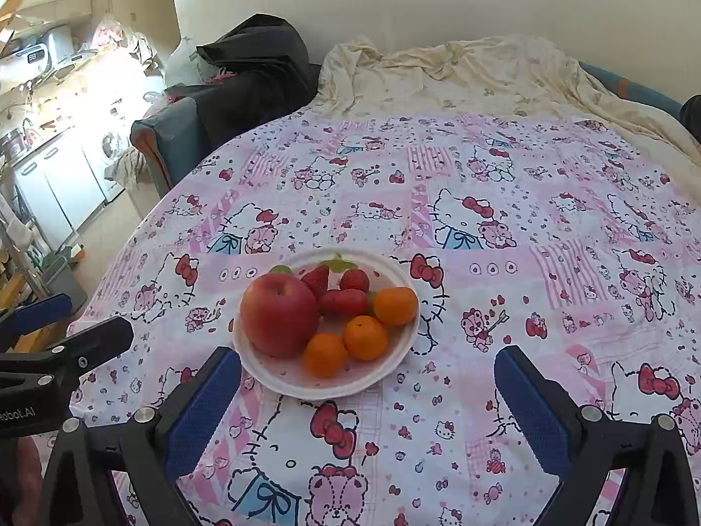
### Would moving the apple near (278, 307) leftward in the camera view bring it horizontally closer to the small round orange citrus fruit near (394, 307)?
no

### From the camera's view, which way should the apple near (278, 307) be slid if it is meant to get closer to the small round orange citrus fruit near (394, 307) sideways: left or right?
right

